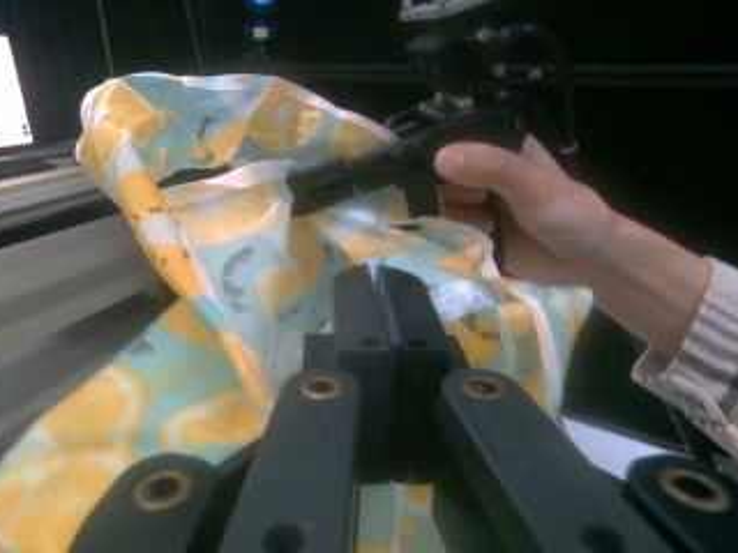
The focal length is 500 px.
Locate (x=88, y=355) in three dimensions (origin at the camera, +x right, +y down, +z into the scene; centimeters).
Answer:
(-107.4, 30.6, 182.8)

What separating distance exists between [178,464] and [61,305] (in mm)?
1789

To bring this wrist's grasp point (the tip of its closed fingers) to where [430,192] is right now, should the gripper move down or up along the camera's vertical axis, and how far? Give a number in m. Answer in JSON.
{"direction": "up", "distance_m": 0.054}

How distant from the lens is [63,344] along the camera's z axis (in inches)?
73.79

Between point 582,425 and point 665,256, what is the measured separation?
35.8 cm

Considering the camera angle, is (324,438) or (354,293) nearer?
(324,438)

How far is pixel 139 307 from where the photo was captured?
2.166 meters

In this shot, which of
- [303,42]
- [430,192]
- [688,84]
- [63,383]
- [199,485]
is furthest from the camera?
[63,383]

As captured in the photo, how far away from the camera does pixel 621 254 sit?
294mm

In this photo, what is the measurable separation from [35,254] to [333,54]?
3.549 ft

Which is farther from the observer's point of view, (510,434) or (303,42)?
(303,42)

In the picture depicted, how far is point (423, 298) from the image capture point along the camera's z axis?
4.09 inches

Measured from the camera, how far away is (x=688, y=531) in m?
0.053

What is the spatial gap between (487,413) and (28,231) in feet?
4.103

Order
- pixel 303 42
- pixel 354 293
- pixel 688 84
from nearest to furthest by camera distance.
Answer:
pixel 354 293
pixel 688 84
pixel 303 42

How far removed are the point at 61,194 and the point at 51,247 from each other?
46.4cm

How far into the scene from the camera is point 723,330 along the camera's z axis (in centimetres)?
30.7

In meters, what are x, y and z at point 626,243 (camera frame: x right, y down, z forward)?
(0.143, -0.019, 0.292)

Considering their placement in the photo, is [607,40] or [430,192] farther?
[607,40]

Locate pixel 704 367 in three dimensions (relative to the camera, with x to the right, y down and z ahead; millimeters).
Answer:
(198, 54, 313)

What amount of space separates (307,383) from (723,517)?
0.050 meters

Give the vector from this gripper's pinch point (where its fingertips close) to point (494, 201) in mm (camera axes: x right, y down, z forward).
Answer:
(74, -52, 191)

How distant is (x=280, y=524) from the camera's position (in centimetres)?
4.9

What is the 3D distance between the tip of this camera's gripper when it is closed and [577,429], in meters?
0.557

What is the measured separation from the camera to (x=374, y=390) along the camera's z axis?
0.082 meters

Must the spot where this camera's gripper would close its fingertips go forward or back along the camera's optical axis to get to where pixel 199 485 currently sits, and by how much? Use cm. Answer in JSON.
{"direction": "back", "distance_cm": 5.7}

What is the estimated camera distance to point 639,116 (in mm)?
1094
